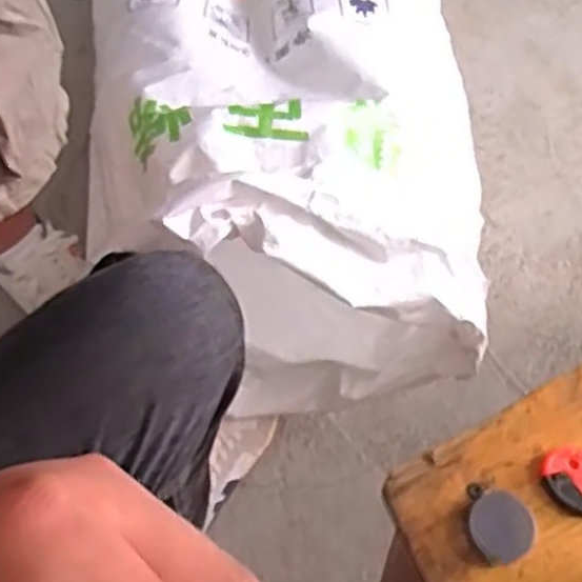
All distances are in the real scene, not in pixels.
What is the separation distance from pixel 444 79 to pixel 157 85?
357 millimetres

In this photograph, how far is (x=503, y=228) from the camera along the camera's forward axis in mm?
1070

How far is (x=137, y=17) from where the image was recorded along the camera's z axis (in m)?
0.96

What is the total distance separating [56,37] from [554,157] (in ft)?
2.36

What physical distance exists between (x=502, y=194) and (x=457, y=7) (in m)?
0.31

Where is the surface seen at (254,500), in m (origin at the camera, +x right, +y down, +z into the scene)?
(-0.041, 0.224, 0.940)

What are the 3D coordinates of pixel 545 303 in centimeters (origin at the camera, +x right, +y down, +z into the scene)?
(31.2, 1.3, 103.2)

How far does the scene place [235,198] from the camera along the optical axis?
0.68 meters

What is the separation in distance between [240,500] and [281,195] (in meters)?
0.40

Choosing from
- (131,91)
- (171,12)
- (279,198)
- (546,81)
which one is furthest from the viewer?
(546,81)

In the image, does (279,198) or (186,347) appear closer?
(186,347)

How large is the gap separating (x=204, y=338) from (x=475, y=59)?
2.688 feet

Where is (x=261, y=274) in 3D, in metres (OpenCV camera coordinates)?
(-0.035, -0.022, 0.983)

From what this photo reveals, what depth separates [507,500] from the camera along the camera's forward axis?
443mm

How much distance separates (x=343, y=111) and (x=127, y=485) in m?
0.61

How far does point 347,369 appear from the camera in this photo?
2.960ft

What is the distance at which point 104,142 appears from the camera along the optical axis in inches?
34.38

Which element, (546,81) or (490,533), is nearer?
(490,533)

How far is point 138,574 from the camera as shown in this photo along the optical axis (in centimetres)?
21.9

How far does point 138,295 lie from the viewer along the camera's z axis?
1.600 feet

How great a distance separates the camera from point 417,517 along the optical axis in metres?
0.46

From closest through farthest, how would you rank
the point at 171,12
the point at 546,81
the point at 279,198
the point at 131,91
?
1. the point at 279,198
2. the point at 131,91
3. the point at 171,12
4. the point at 546,81

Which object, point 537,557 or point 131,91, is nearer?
point 537,557
